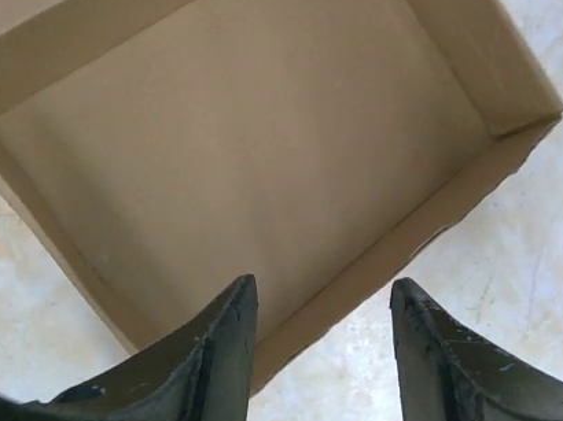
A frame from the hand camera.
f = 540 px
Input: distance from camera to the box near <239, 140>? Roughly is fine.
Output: 31 cm
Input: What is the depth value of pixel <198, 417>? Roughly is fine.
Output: 9 cm
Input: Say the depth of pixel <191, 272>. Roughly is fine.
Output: 30 cm
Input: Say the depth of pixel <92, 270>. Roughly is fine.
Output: 28 cm
